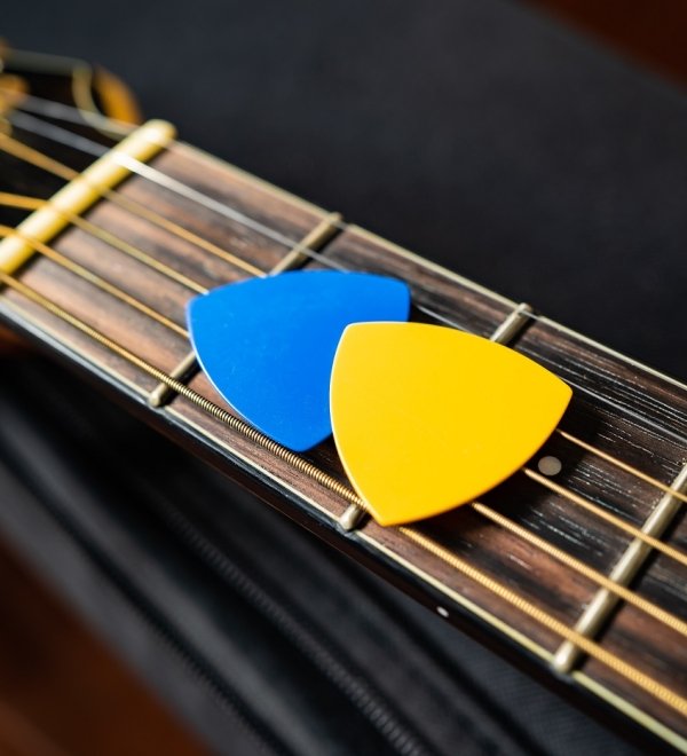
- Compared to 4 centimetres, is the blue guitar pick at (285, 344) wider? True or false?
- False
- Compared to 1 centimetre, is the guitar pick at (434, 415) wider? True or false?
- True
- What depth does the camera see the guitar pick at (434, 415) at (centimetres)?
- 16.3 centimetres
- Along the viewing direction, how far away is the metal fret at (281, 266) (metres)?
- 0.189 metres
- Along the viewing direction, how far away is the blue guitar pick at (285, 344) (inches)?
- 6.8 inches
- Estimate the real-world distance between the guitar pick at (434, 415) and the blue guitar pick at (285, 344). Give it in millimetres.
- 23 millimetres
